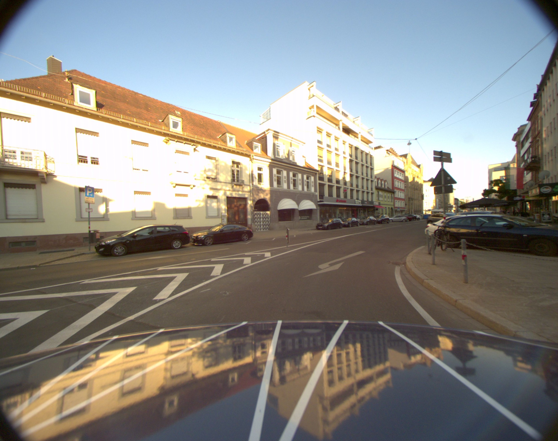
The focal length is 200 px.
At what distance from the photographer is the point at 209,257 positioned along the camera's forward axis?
30.3 ft

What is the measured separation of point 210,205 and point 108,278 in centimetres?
1242

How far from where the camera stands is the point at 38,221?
10.8 meters

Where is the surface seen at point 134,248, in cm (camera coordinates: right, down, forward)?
(-758, 133, 1016)

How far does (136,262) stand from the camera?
28.5ft

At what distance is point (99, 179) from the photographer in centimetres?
1253

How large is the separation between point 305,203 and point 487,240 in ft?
65.4

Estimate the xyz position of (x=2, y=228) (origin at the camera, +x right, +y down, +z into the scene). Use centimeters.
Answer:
(-1420, 29, 1004)

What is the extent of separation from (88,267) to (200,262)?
14.8ft

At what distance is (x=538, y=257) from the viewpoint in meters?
6.36

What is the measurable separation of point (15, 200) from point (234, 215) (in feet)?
44.1

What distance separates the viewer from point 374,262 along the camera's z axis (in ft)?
24.8

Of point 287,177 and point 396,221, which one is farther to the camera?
point 396,221

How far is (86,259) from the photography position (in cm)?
975

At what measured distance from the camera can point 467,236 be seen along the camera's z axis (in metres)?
7.99

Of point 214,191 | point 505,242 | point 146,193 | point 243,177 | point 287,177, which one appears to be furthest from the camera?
point 287,177

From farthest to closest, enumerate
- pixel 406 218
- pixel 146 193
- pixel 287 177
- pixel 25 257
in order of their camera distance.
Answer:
pixel 406 218 → pixel 287 177 → pixel 146 193 → pixel 25 257

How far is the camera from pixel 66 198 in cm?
1155

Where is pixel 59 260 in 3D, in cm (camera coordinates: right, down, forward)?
(-1018, 176, 906)

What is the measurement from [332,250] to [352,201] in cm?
2819

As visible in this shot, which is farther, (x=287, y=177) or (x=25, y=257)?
(x=287, y=177)

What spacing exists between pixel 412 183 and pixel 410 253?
78.4 meters

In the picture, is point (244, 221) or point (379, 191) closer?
point (244, 221)
